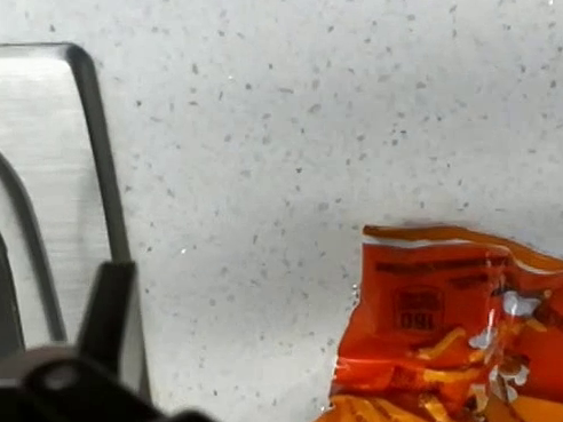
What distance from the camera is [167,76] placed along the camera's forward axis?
0.30 meters

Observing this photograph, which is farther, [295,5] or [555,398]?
[555,398]

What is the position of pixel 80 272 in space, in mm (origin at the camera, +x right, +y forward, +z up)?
(-78, 320, -24)

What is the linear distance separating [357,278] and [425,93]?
2.94 inches

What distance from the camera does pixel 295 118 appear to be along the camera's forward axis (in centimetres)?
30.1

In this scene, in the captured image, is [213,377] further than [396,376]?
Yes

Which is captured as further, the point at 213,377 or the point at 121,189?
the point at 213,377

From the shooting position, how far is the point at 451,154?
305 mm

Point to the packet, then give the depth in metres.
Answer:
[450,329], 0.300 metres

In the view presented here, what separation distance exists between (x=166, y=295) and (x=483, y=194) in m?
0.12

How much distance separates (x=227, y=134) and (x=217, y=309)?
7.1 centimetres

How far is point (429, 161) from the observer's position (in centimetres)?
30.6

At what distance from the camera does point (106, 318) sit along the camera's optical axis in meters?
0.13

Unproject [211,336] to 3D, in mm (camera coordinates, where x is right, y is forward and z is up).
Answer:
(-28, 332, -50)

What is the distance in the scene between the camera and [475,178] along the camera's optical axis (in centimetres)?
30.8

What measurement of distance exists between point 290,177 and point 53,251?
0.10 meters

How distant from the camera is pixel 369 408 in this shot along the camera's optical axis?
0.30 meters

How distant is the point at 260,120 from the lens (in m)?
0.30
